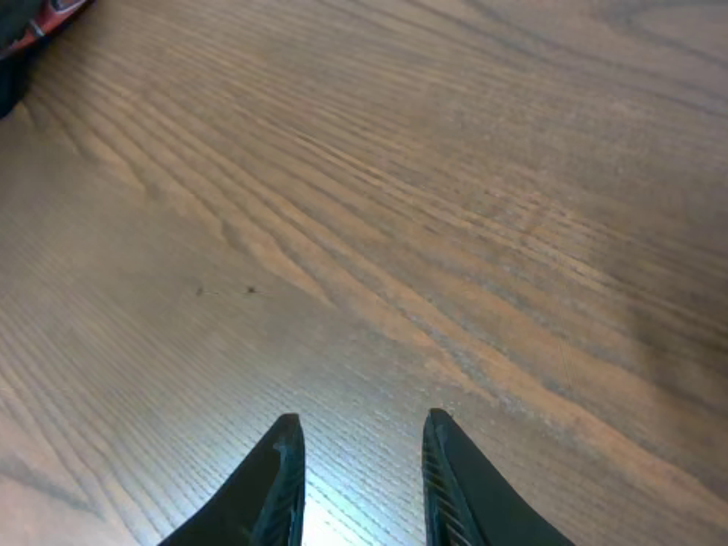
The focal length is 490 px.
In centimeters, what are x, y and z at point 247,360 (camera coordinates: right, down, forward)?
(-7.1, 5.3, 30.1)

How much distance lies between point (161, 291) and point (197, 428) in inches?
3.83

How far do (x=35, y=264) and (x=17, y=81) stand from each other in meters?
0.198

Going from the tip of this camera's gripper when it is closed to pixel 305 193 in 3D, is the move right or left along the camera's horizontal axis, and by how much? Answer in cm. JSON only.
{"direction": "left", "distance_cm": 3.8}

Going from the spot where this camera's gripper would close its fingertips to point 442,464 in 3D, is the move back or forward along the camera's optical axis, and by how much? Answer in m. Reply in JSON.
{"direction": "back", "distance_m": 0.022}

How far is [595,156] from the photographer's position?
10.97 inches

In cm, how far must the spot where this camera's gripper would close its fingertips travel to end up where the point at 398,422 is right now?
17.7

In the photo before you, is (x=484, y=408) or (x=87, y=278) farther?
(x=87, y=278)

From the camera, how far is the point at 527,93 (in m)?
0.303

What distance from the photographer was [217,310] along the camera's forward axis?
0.318 meters

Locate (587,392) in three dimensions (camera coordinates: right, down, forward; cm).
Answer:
(11.0, 5.9, 24.3)

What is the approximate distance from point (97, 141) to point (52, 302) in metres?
0.136

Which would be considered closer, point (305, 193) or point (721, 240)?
point (721, 240)

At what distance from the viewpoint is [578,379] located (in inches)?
9.69

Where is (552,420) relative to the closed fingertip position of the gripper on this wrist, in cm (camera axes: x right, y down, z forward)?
(9.4, 3.9, 14.9)

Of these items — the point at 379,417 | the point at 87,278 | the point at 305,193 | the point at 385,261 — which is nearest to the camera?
the point at 379,417

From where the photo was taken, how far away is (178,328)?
0.322m

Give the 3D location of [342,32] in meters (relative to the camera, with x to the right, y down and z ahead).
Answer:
(-0.016, -0.177, 0.361)

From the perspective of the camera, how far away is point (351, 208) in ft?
1.027

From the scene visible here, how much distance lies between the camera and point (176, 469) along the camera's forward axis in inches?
11.49

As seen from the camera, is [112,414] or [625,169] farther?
[112,414]

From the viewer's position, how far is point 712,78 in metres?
0.274

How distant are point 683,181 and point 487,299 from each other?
0.396ft

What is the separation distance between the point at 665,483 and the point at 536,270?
0.115 m

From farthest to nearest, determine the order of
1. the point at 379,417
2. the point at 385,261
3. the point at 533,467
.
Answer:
1. the point at 385,261
2. the point at 379,417
3. the point at 533,467

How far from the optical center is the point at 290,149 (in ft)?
1.119

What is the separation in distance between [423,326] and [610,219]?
0.382 feet
